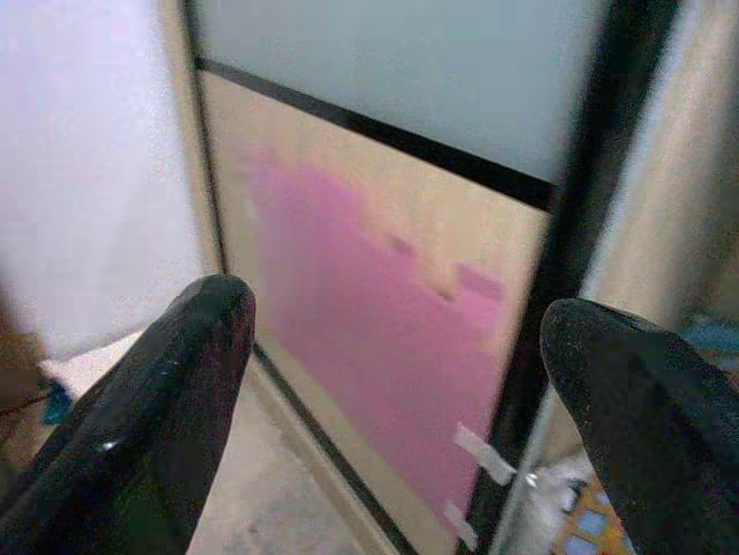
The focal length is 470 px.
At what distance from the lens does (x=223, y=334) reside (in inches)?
3.13

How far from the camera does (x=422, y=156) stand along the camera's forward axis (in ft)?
1.396

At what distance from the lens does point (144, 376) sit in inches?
2.49

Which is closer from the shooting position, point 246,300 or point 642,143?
point 246,300

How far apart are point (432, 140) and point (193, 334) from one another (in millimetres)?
370

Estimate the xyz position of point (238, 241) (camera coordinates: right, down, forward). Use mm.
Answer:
(-264, -69, 917)

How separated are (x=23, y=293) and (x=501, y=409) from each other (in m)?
0.915

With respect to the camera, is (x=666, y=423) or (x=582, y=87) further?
(x=582, y=87)

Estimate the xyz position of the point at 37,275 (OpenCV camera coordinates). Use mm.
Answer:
(-643, -1, 893)

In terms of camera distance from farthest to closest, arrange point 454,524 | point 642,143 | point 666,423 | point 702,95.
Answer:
point 454,524 > point 702,95 > point 642,143 > point 666,423

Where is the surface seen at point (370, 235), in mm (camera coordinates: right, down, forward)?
(-4, -45, 519)

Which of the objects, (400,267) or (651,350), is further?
(400,267)

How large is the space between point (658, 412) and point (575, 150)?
0.902 ft

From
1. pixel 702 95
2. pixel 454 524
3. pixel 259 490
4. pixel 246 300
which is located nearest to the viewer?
pixel 246 300

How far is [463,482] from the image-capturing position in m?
0.514

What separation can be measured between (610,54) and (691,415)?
0.900ft

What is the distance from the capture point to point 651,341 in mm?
74

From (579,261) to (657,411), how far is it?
283 mm

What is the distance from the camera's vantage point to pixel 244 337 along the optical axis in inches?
3.68

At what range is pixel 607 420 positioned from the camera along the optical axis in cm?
7.8

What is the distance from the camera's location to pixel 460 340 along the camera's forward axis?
444 millimetres

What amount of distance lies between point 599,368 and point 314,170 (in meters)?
0.537

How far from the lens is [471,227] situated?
0.395m
